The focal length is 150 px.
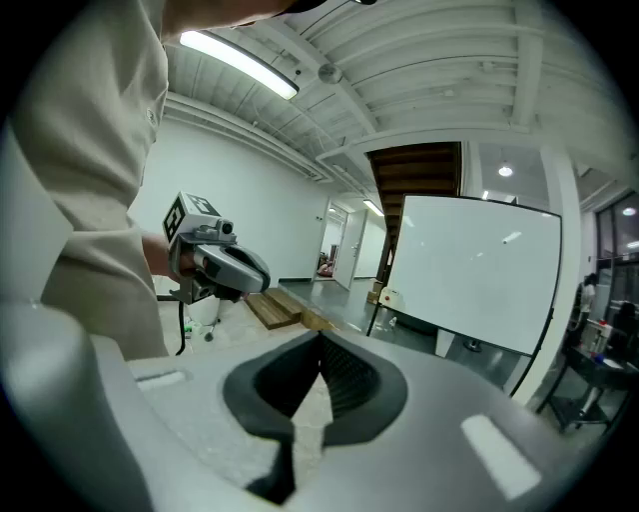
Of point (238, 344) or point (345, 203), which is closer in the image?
point (238, 344)

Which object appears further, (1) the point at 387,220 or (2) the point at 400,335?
(1) the point at 387,220

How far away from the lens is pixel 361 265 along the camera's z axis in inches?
199.19

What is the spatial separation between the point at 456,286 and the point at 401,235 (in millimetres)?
507

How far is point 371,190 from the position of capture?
318.2cm

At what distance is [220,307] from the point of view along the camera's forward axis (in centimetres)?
191.2

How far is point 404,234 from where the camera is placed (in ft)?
3.294

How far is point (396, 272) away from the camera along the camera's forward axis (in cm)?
102.0

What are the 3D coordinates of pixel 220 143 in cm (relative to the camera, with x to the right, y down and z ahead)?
(-148.9, -165.7, 165.7)

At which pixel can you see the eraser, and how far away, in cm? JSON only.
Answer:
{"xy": [390, 297], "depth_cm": 93.6}

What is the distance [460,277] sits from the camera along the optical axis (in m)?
0.731

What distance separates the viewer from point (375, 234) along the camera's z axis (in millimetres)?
5377

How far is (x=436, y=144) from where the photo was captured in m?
1.368

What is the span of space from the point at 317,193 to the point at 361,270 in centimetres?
311.9

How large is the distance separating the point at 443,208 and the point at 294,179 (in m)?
2.549

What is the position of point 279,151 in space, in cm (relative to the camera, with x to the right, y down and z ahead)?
(-66.0, -162.9, 202.5)

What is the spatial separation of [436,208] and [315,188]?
2637mm

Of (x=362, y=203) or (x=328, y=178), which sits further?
(x=362, y=203)
